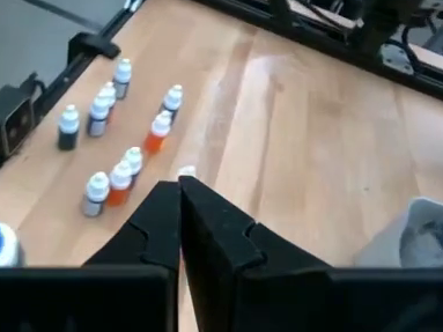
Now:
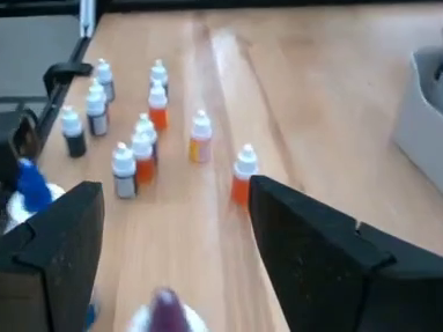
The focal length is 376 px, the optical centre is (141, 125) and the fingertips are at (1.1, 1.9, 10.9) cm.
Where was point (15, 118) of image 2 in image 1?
[17, 99]
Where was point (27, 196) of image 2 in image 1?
out of view
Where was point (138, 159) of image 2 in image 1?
[112, 187]
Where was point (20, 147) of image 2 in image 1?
[11, 129]
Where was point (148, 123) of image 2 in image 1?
[138, 155]
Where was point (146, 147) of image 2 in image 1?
[125, 179]
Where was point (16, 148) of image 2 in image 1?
[7, 131]
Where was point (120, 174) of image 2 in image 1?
[90, 197]
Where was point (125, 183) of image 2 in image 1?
[92, 205]
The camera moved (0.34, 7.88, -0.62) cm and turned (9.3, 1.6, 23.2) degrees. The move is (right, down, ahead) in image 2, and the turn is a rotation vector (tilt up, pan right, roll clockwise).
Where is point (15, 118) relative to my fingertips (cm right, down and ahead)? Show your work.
Same point in image 1: (17, 99)
Lens distortion: small
Without the rotation = (17, 99) rotated by (-9.3, -1.6, -23.2) degrees = (16, 213)
Disparity in y = 213 - 118 = 95 px
Pixels from centre = 213 - 125 = 88 px
Depth = (focal length * move down - pixels from centre * move ahead) / disparity = (376 * 7.88 - 88 * (-0.62)) / 95 = (2962.88 - (-54.56)) / 95 = 3017.44 / 95 = 31.8 cm
Right of the camera = (x - centre x) * depth / focal length = (15 - 141) * 31.8 / 376 = -10.7 cm
Down from the camera = (y - centre y) * depth / focal length = (118 - 125) * 31.8 / 376 = -0.6 cm
Offset = (right, down, depth) - fingertips = (-10.7, -0.6, 31.8) - (1.1, 1.9, 10.9) = (-11.8, -2.5, 20.9) cm
If I closed now, would that point be between the fingertips? no
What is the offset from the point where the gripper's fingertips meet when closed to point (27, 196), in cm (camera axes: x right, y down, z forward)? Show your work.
Same point in image 1: out of view, so can't triangulate
Estimated depth: about 17.0 cm
Right of the camera = (x - centre x) * depth / focal length = (27 - 141) * 17.0 / 376 = -5.2 cm
Down from the camera = (y - centre y) * depth / focal length = (196 - 125) * 17.0 / 376 = 3.2 cm
Offset = (right, down, depth) - fingertips = (-5.2, 3.2, 17.0) - (1.1, 1.9, 10.9) = (-6.3, 1.3, 6.1) cm
If I closed now, would that point be between the fingertips? no
